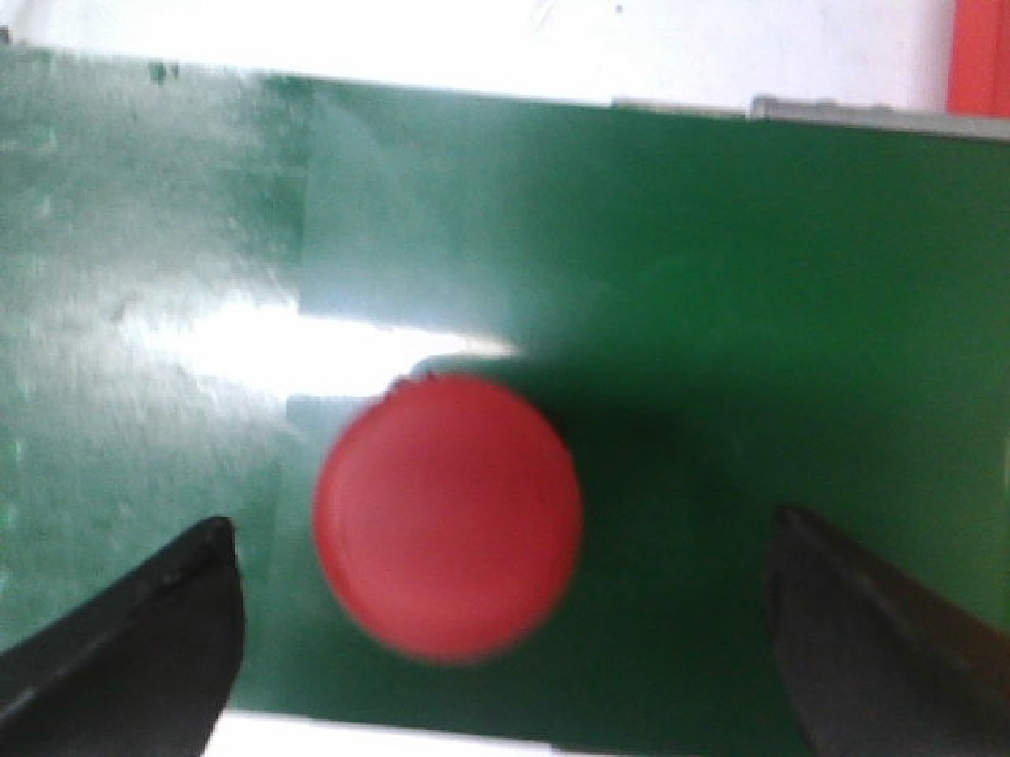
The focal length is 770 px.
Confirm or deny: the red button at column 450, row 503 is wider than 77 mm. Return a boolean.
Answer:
False
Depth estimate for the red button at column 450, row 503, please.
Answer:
Approx. 12.6 cm
